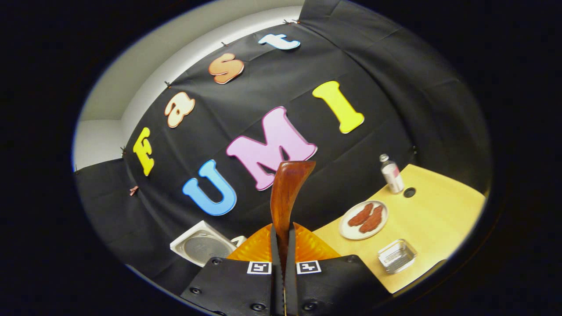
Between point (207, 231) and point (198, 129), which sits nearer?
point (207, 231)

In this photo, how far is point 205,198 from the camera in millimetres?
692

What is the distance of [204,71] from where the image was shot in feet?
2.055

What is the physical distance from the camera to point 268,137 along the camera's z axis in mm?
653

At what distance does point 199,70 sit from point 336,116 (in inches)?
36.43

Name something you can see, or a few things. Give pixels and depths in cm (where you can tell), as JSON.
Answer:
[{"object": "small wire holder", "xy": [396, 256]}, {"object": "spoon handle", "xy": [287, 192], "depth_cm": 11.0}, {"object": "bottle", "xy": [391, 174], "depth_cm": 39.1}]

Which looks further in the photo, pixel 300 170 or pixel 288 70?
pixel 288 70

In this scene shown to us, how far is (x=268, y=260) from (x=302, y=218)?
689 millimetres

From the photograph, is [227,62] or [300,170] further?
[227,62]

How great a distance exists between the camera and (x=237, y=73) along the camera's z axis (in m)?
0.631

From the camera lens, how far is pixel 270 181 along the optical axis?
68.2 centimetres

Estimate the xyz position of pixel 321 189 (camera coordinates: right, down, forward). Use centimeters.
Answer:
(19.8, 16.0, 66.6)

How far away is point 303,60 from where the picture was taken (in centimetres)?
60.1

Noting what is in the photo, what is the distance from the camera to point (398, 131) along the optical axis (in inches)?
23.39

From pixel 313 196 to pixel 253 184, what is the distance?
305 millimetres

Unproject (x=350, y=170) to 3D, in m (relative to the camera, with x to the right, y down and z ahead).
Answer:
(0.344, 0.054, 0.644)

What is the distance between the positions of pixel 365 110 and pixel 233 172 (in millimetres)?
782

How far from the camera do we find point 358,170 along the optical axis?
0.640 m
